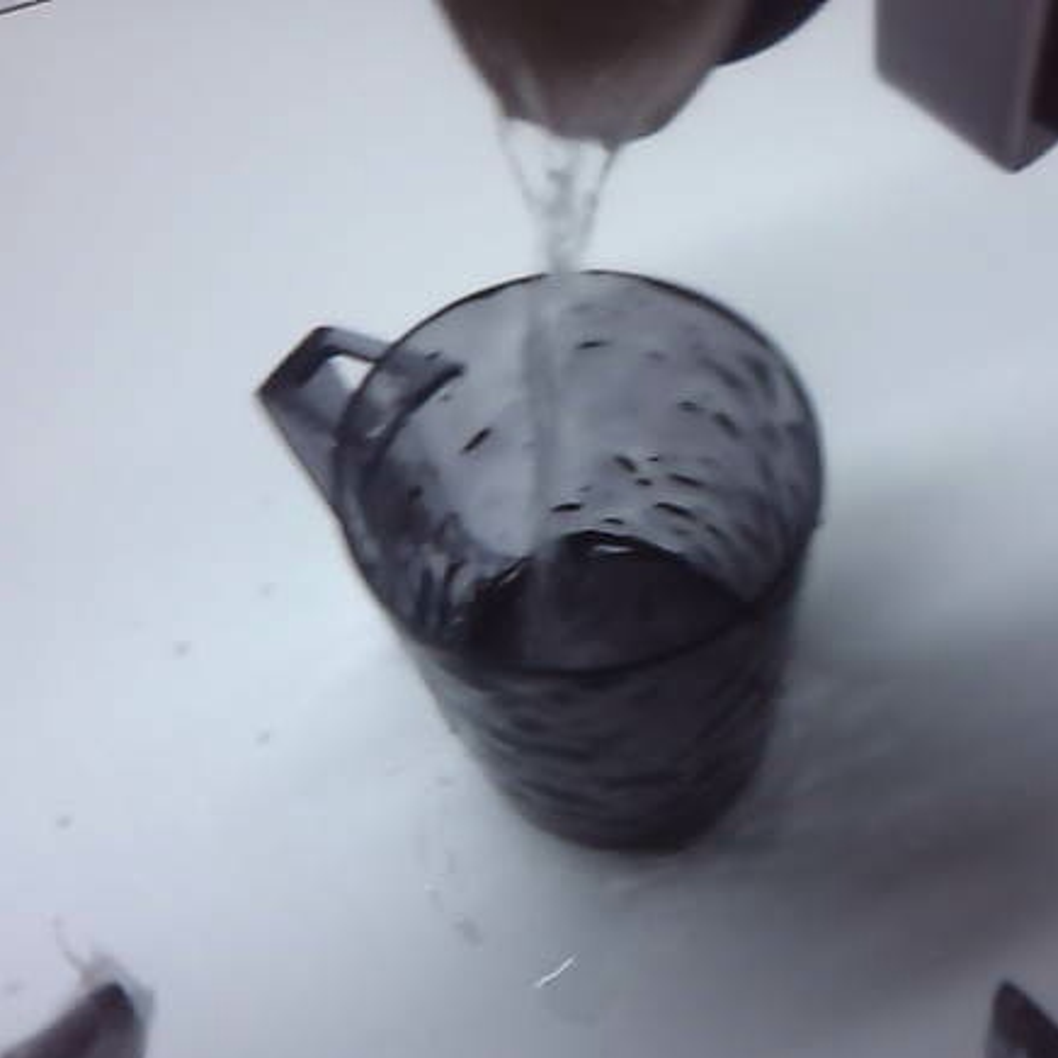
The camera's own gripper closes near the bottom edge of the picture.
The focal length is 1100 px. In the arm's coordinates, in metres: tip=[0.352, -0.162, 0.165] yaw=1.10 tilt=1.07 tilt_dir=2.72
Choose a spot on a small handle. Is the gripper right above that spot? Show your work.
Small handle: pixel (326, 391)
Where the gripper would land: below the image
Gap right in the image ≈ -0.057 m
Gap up in the image ≈ 0.114 m
Image right, in the arm's axes = (cos(yaw), sin(yaw)) = (cos(1.10), sin(1.10)) = (0.454, 0.891)
Image up, in the arm's axes = (-sin(yaw), cos(yaw)) = (-0.891, 0.454)
Move = gap right * image right + gap up * image up = -0.057 * (0.454, 0.891) + 0.114 * (-0.891, 0.454) = (-0.127, 0.001) m
New position = tip + move = (0.352, -0.162) + (-0.127, 0.001) = (0.225, -0.161) m
Distance to move = sqrt((-0.127)^2 + 0.001^2) = 0.127 m
Lined up (within 0.02 m)? 0.127 >= 0.02, so no
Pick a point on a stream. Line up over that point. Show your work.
Stream: pixel (554, 319)
Where the gripper would land: below the image
Gap right in the image ≈ -0.016 m
Gap up in the image ≈ 0.123 m
Image right, in the arm's axes = (cos(yaw), sin(yaw)) = (cos(1.10), sin(1.10)) = (0.454, 0.891)
Image up, in the arm's axes = (-sin(yaw), cos(yaw)) = (-0.891, 0.454)
Move = gap right * image right + gap up * image up = -0.016 * (0.454, 0.891) + 0.123 * (-0.891, 0.454) = (-0.117, 0.042) m
New position = tip + move = (0.352, -0.162) + (-0.117, 0.042) = (0.235, -0.120) m
Distance to move = sqrt((-0.117)^2 + 0.042^2) = 0.124 m
Lined up before the move (within 0.02 m)? 0.124 >= 0.02, so no
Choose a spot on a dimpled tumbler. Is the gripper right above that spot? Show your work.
Dimpled tumbler: pixel (593, 559)
Where the gripper would land: below the image
Gap right in the image ≈ -0.017 m
Gap up in the image ≈ 0.122 m
Image right, in the arm's axes = (cos(yaw), sin(yaw)) = (cos(1.10), sin(1.10)) = (0.454, 0.891)
Image up, in the arm's axes = (-sin(yaw), cos(yaw)) = (-0.891, 0.454)
Move = gap right * image right + gap up * image up = -0.017 * (0.454, 0.891) + 0.122 * (-0.891, 0.454) = (-0.116, 0.040) m
New position = tip + move = (0.352, -0.162) + (-0.116, 0.040) = (0.236, -0.122) m
Distance to move = sqrt((-0.116)^2 + 0.040^2) = 0.123 m
Lined up (within 0.02 m)? 0.123 >= 0.02, so no
